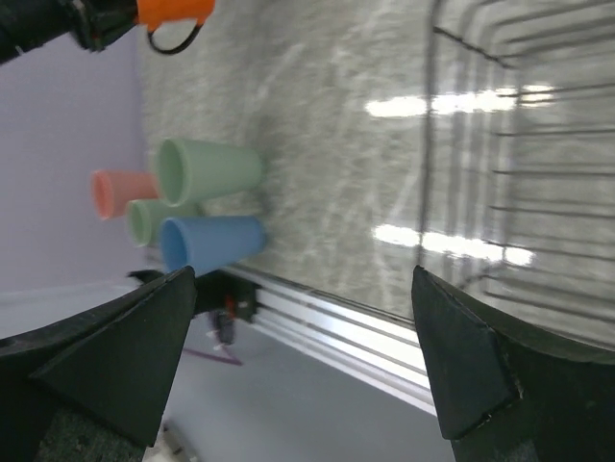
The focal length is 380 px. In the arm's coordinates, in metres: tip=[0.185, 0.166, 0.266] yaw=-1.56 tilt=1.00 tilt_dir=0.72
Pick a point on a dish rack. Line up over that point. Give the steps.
Dish rack: at (517, 225)
Spot straight below the gripper: (521, 212)
Gap right in the image ≈ -0.002 m
Gap up in the image ≈ -0.012 m
Image right, in the arm's axes = (cos(yaw), sin(yaw)) = (cos(-1.56), sin(-1.56)) = (0.011, -1.000)
Image up, in the arm's axes = (-sin(yaw), cos(yaw)) = (1.000, 0.011)
Move = gap right * image right + gap up * image up = -0.002 * (0.011, -1.000) + (-0.012) * (1.000, 0.011) = (-0.012, 0.002) m
New position = tip + move = (0.185, 0.166) + (-0.012, 0.002) = (0.173, 0.168) m
Length of the move = sqrt((-0.012)^2 + 0.002^2) = 0.012 m
Lined up to begin with (within 0.02 m)? 0.012 < 0.02, so yes
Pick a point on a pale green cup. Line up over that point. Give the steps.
Pale green cup: at (193, 170)
Spot straight below the gripper: (521, 212)
Gap right in the image ≈ -0.320 m
Gap up in the image ≈ 0.031 m
Image right, in the arm's axes = (cos(yaw), sin(yaw)) = (cos(-1.56), sin(-1.56)) = (0.011, -1.000)
Image up, in the arm's axes = (-sin(yaw), cos(yaw)) = (1.000, 0.011)
Move = gap right * image right + gap up * image up = -0.320 * (0.011, -1.000) + 0.031 * (1.000, 0.011) = (0.027, 0.320) m
New position = tip + move = (0.185, 0.166) + (0.027, 0.320) = (0.212, 0.486) m
Length of the move = sqrt(0.027^2 + 0.320^2) = 0.321 m
Lined up to begin with (within 0.02 m)? 0.321 >= 0.02, so no
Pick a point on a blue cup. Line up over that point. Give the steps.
Blue cup: at (206, 244)
Spot straight below the gripper: (521, 212)
Gap right in the image ≈ -0.333 m
Gap up in the image ≈ -0.064 m
Image right, in the arm's axes = (cos(yaw), sin(yaw)) = (cos(-1.56), sin(-1.56)) = (0.011, -1.000)
Image up, in the arm's axes = (-sin(yaw), cos(yaw)) = (1.000, 0.011)
Move = gap right * image right + gap up * image up = -0.333 * (0.011, -1.000) + (-0.064) * (1.000, 0.011) = (-0.068, 0.332) m
New position = tip + move = (0.185, 0.166) + (-0.068, 0.332) = (0.117, 0.498) m
Length of the move = sqrt((-0.068)^2 + 0.332^2) = 0.339 m
Lined up to begin with (within 0.02 m)? 0.339 >= 0.02, so no
